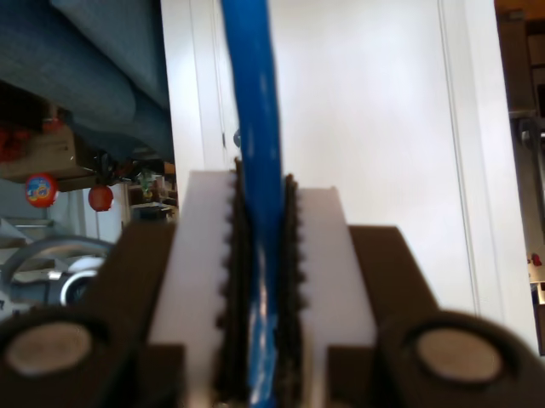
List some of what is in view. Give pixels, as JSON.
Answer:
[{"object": "cable", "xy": [256, 102]}]

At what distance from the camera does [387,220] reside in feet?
5.545

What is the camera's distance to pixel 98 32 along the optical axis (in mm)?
1200

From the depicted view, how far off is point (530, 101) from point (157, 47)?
2.571 meters

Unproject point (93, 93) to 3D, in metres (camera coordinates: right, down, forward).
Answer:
(-0.466, -0.275, 1.313)

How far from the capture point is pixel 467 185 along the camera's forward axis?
1.651 meters

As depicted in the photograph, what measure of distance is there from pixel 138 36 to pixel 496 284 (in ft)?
4.294

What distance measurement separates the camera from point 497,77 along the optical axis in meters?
1.633

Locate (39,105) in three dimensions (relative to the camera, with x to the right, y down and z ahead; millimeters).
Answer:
(-1510, -610, 3302)

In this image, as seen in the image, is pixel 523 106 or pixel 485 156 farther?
pixel 523 106

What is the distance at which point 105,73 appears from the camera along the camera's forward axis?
1357 millimetres

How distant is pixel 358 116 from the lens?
1.691 metres

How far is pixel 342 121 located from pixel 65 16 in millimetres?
900

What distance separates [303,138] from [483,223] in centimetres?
63.2

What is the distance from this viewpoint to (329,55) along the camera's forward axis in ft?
5.554

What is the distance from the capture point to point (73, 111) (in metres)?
1.388

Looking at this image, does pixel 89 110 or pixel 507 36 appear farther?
pixel 507 36

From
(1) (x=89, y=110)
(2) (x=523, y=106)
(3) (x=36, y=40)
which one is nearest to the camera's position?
(3) (x=36, y=40)
